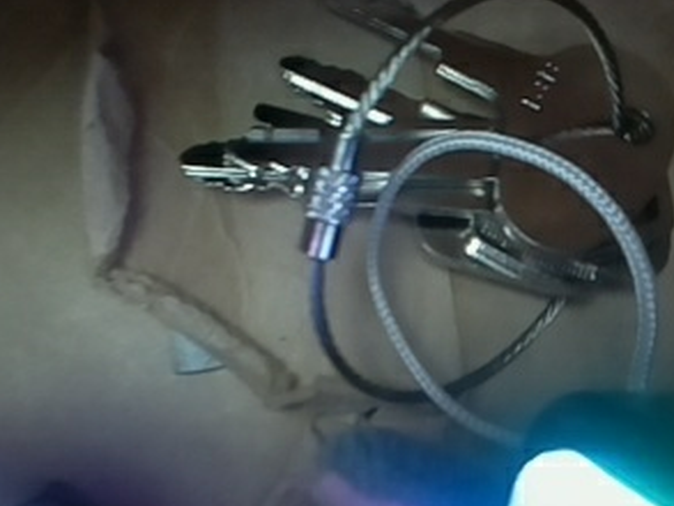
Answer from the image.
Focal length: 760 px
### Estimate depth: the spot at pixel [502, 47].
10.6 cm

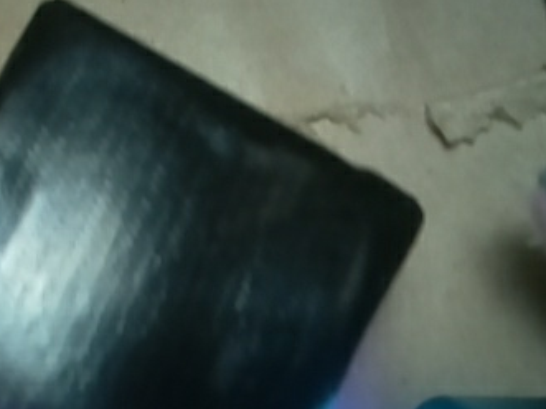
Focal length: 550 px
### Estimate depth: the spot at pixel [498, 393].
7.4 cm

